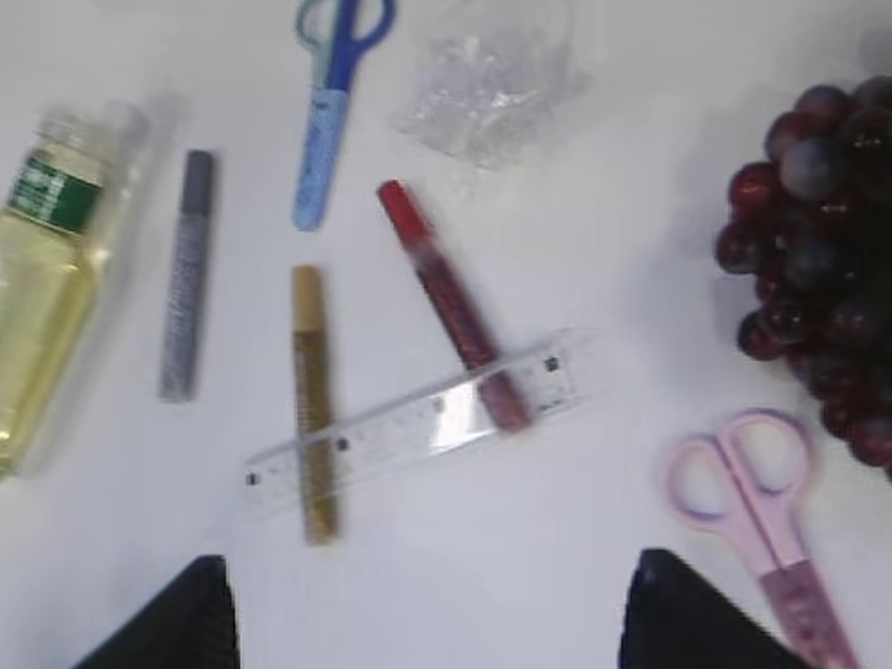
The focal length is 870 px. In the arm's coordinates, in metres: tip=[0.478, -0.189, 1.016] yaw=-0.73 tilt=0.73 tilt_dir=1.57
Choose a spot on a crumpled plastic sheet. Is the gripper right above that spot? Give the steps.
Crumpled plastic sheet: pixel (486, 75)
Going straight down, the gripper lands at: (727, 512)
Error right in the picture ≈ -0.097 m
Error up in the picture ≈ 0.188 m
Picture right, in the arm's axes = (cos(yaw), sin(yaw)) = (cos(-0.73), sin(-0.73)) = (0.745, -0.667)
Picture up, in the arm's axes = (-sin(yaw), cos(yaw)) = (0.667, 0.745)
Move = error right × picture right + error up × picture up = -0.097 × (0.745, -0.667) + 0.188 × (0.667, 0.745) = (0.053, 0.205) m
Target = tip + move = (0.478, -0.189) + (0.053, 0.205) = (0.531, 0.016) m
Length of the move = √(0.053² + 0.205²) = 0.212 m
Lined up (within 0.02 m)? 0.212 ≥ 0.02, so no
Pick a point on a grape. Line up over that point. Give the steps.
Grape: pixel (866, 294)
Going straight down, the gripper lands at: (727, 512)
Error right in the picture ≈ 0.048 m
Error up in the picture ≈ 0.069 m
Picture right, in the arm's axes = (cos(yaw), sin(yaw)) = (cos(-0.73), sin(-0.73)) = (0.745, -0.667)
Picture up, in the arm's axes = (-sin(yaw), cos(yaw)) = (0.667, 0.745)
Move = error right × picture right + error up × picture up = 0.048 × (0.745, -0.667) + 0.069 × (0.667, 0.745) = (0.082, 0.019) m
Target = tip + move = (0.478, -0.189) + (0.082, 0.019) = (0.560, -0.170) m
Length of the move = √(0.082² + 0.019²) = 0.084 m
Lined up before moving (within 0.02 m)? 0.084 ≥ 0.02, so no
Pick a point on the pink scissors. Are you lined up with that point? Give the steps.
Pink scissors: pixel (771, 523)
Going straight down, the gripper lands at: (727, 512)
Error right in the picture ≈ 0.015 m
Error up in the picture ≈ -0.004 m
Picture right, in the arm's axes = (cos(yaw), sin(yaw)) = (cos(-0.73), sin(-0.73)) = (0.745, -0.667)
Picture up, in the arm's axes = (-sin(yaw), cos(yaw)) = (0.667, 0.745)
Move = error right × picture right + error up × picture up = 0.015 × (0.745, -0.667) + (-0.004) × (0.667, 0.745) = (0.009, -0.013) m
Target = tip + move = (0.478, -0.189) + (0.009, -0.013) = (0.487, -0.202) m
Length of the move = √(0.009² + (-0.013)²) = 0.016 m
Lined up (within 0.02 m)? 0.016 < 0.02, so yes
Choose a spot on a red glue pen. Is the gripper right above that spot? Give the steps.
Red glue pen: pixel (454, 308)
Going straight down, the gripper lands at: (727, 512)
Error right in the picture ≈ -0.105 m
Error up in the picture ≈ 0.083 m
Picture right, in the arm's axes = (cos(yaw), sin(yaw)) = (cos(-0.73), sin(-0.73)) = (0.745, -0.667)
Picture up, in the arm's axes = (-sin(yaw), cos(yaw)) = (0.667, 0.745)
Move = error right × picture right + error up × picture up = -0.105 × (0.745, -0.667) + 0.083 × (0.667, 0.745) = (-0.023, 0.132) m
Target = tip + move = (0.478, -0.189) + (-0.023, 0.132) = (0.455, -0.057) m
Length of the move = √((-0.023)² + 0.132²) = 0.134 m
Lined up (within 0.02 m)? 0.134 ≥ 0.02, so no
